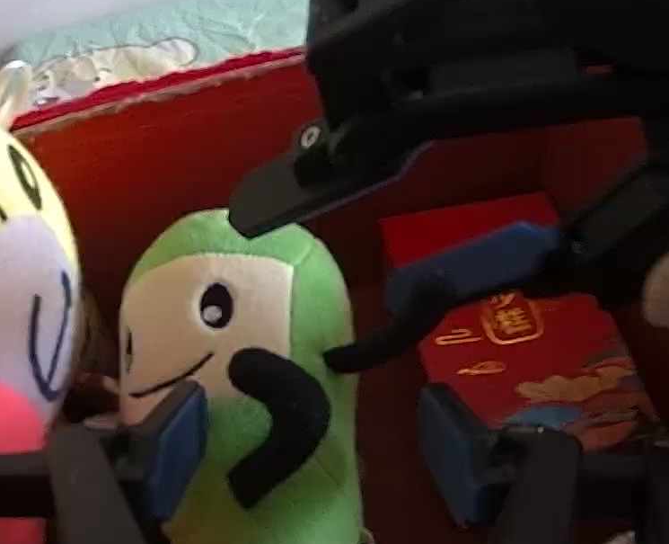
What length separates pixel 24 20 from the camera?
0.54 metres

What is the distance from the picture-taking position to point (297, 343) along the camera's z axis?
7.34 inches

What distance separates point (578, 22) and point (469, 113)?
28 mm

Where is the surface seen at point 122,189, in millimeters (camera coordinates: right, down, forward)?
(-84, -32, 256)

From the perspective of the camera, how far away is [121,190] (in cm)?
25.5

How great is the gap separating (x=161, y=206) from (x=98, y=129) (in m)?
0.04

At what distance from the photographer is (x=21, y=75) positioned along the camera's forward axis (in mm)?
517

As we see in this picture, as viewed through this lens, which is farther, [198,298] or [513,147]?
[513,147]

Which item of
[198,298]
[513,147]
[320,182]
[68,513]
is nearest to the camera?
[68,513]

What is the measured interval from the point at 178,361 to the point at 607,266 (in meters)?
0.12

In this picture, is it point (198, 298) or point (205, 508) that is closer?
point (205, 508)

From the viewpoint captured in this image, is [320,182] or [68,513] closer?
[68,513]

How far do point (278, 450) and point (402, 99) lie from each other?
94 millimetres

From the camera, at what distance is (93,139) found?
240 mm

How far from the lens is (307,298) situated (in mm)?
195

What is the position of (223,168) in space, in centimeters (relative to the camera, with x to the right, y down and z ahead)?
(-4.4, -4.1, 25.9)

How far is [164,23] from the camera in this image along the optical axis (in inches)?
21.96

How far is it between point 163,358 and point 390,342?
0.07 metres

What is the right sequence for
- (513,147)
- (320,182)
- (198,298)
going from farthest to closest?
(513,147), (198,298), (320,182)

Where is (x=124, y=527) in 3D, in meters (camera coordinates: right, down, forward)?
(-0.025, 0.031, 0.073)

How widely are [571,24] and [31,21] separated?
1.920ft

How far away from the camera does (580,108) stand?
11.2 cm

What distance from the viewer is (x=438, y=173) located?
0.29 meters
